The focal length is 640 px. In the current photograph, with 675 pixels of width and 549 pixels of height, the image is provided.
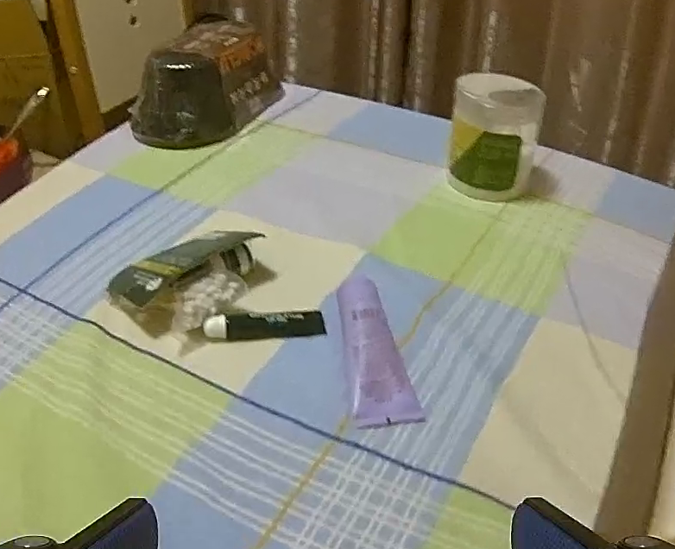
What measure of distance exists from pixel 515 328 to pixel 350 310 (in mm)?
121

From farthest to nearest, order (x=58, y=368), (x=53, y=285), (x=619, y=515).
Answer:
(x=53, y=285) > (x=58, y=368) > (x=619, y=515)

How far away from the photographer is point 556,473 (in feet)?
1.149

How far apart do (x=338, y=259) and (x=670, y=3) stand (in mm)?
1194

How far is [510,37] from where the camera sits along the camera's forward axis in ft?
4.855

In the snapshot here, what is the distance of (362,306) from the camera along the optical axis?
42.9cm

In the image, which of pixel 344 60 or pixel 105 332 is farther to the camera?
pixel 344 60

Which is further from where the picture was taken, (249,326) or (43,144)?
(43,144)

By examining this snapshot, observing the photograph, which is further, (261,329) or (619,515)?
(261,329)

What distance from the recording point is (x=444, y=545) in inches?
12.30

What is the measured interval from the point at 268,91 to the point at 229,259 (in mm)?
344

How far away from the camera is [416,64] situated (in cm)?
159.3

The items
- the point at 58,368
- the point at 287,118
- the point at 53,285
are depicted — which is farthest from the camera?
the point at 287,118

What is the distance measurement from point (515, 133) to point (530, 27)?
42.26 inches

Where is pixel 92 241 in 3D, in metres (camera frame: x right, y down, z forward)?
(-0.210, -0.032, 0.530)

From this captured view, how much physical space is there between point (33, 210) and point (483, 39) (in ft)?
4.104

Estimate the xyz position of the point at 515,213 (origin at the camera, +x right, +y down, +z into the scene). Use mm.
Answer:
(162, -58, 574)

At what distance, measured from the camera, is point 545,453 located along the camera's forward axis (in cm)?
36.2

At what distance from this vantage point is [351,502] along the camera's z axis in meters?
0.334

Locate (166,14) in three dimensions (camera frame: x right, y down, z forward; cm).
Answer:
(-37.7, -59.2, 133.4)

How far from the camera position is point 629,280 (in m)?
0.502

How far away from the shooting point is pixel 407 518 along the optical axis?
326 millimetres

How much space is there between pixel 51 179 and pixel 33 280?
0.566ft
